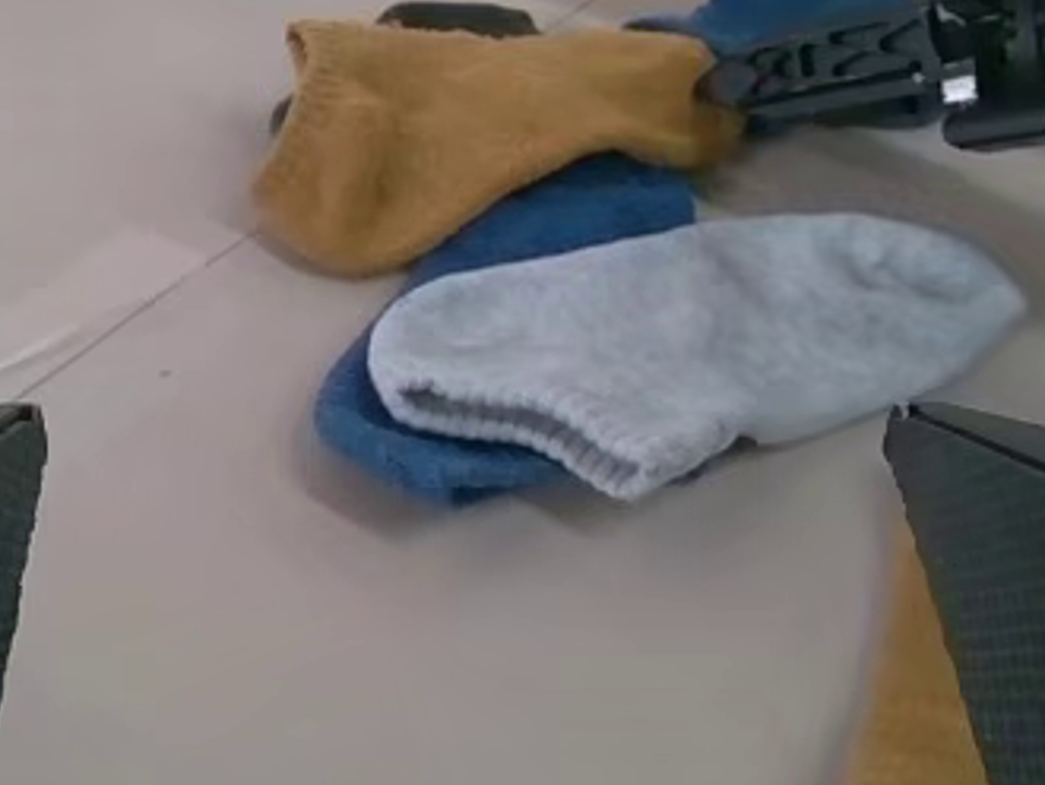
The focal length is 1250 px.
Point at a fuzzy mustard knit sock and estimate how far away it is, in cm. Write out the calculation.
Location: (410, 131)
Edge pixels: (274, 146), (714, 158)
Size in the image = sqrt((714 - 274)^2 + (158 - 146)^2) = 440 px
Physical size ≈ 13.9 cm
Depth = focal length * physical size / size in the image = 1250 * 13.9 / 440 = 39.5 cm
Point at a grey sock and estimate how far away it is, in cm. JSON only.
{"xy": [638, 356], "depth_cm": 30.8}
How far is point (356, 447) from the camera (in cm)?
28.8
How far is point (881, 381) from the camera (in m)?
0.312
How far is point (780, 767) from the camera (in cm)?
23.4
